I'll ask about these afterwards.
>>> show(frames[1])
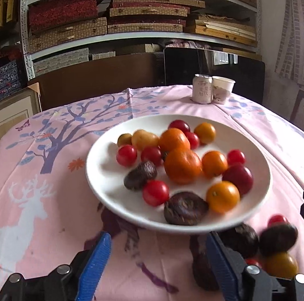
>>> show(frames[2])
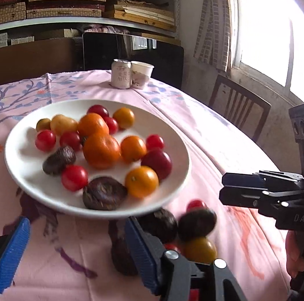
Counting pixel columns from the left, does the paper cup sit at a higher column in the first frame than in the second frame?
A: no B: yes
B

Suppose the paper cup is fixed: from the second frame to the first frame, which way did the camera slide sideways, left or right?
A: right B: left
B

